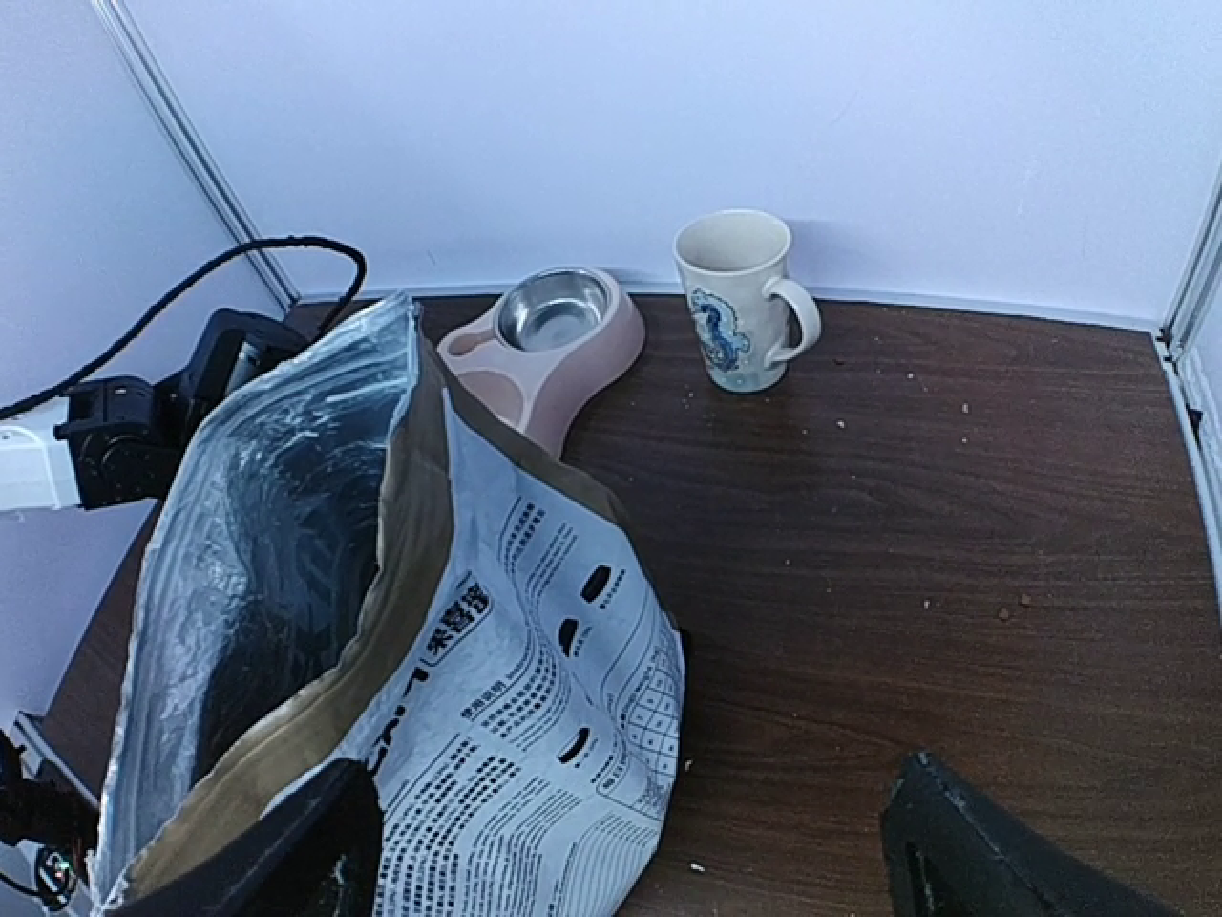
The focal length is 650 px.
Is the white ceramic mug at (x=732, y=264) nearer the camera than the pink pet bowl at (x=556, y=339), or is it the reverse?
The white ceramic mug
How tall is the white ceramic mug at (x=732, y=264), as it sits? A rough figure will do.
~14 cm
